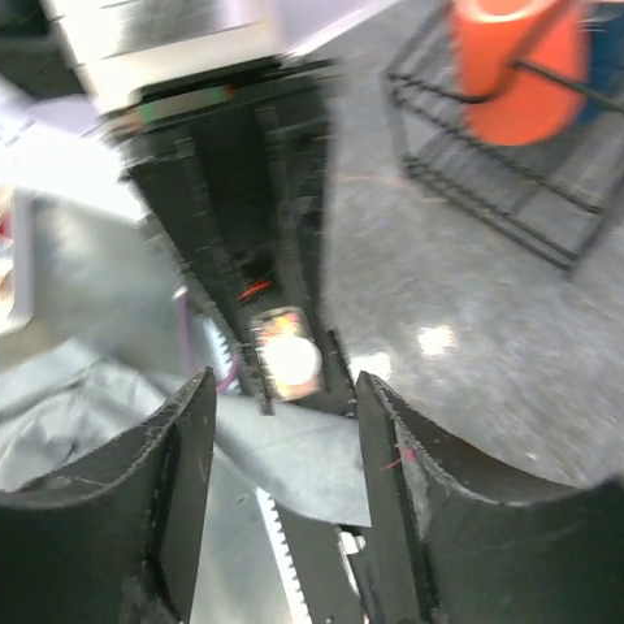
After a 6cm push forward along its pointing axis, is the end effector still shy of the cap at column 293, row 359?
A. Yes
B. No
B.
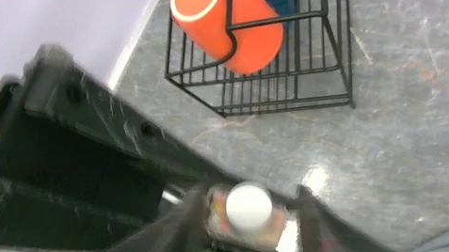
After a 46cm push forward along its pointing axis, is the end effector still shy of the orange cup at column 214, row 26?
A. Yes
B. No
B.
